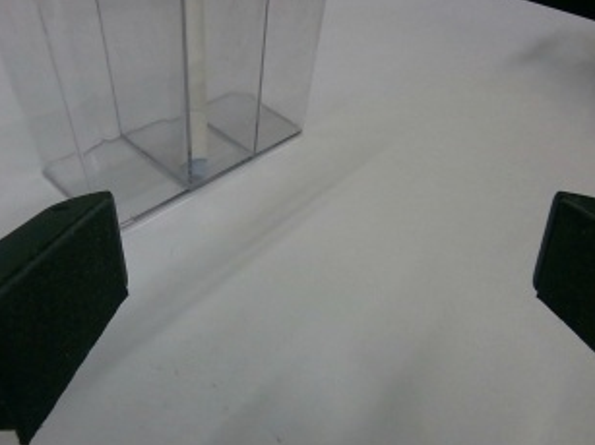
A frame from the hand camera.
The estimated depth of the spot at column 74, row 186 from the camera is 175 mm.
The spot at column 532, row 20 appears at a camera distance of 478 mm.
The z-distance from the camera to the spot at column 90, row 43 is 127 mm.
Of the spot at column 431, row 161 and the spot at column 483, row 380, the one sitting further away is the spot at column 431, row 161.
Of the two, the spot at column 322, row 113 and the spot at column 185, row 283, the one nearest the camera is the spot at column 185, row 283.
The real-world distance between the spot at column 483, row 380 and the spot at column 90, row 43 is approximately 170 mm.
The 3D distance between the spot at column 74, row 186 and the spot at column 185, row 283 comes to 64 mm.
